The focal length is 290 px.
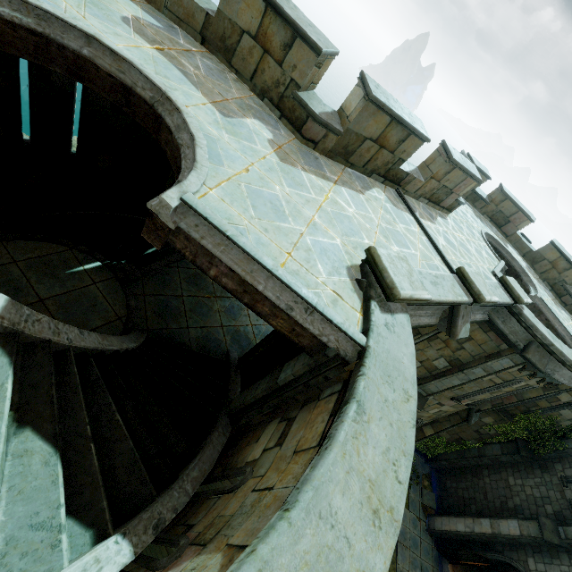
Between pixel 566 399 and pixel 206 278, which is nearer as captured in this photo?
pixel 206 278

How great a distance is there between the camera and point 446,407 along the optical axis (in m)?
12.4

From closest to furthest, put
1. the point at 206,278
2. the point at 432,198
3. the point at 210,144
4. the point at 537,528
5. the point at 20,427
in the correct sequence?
1. the point at 20,427
2. the point at 210,144
3. the point at 206,278
4. the point at 432,198
5. the point at 537,528

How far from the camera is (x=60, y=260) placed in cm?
638

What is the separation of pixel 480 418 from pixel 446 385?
22.1 ft

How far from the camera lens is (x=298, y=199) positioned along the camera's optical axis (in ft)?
15.0

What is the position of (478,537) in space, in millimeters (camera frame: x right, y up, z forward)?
(9055, -11828, 13445)

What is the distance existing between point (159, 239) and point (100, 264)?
4734 millimetres

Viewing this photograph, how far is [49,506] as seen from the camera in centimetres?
243

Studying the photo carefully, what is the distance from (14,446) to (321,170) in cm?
592

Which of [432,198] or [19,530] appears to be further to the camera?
[432,198]

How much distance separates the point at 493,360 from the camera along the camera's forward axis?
9.45 m

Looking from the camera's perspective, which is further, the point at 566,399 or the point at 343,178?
the point at 566,399

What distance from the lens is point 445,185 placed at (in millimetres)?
8836

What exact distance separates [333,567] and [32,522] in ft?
7.97

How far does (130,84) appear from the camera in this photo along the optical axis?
4004mm

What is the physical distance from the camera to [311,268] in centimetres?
375

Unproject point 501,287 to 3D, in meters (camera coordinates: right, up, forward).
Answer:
(6.34, -0.04, 8.41)

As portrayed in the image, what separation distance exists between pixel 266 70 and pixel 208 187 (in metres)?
3.93

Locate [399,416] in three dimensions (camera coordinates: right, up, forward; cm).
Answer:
(117, -135, 295)

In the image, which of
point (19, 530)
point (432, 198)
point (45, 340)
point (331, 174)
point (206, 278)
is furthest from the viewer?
point (432, 198)

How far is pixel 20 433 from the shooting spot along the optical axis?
2.56 metres

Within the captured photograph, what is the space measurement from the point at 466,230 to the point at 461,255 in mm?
3148
